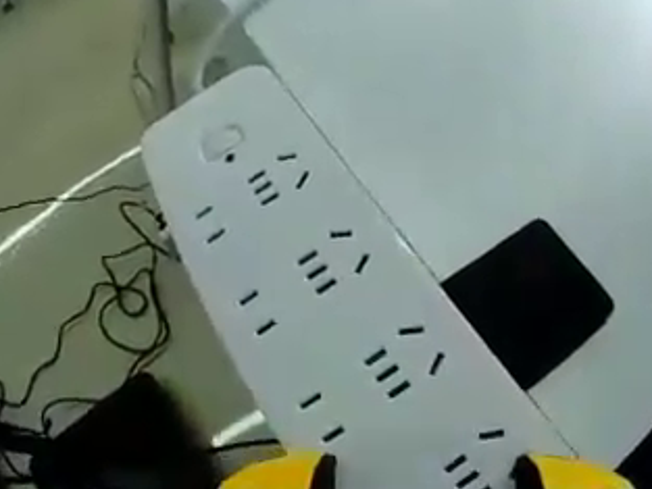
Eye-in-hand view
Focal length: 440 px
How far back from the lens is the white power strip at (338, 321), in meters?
Approximately 0.142 m
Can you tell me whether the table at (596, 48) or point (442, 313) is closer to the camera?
Point (442, 313)
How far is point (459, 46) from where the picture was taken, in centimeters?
Approximately 21.8 cm
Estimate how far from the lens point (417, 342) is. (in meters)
Approximately 0.134 m
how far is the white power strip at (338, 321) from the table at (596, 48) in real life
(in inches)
Approximately 9.1 in
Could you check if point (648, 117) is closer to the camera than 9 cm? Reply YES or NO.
NO
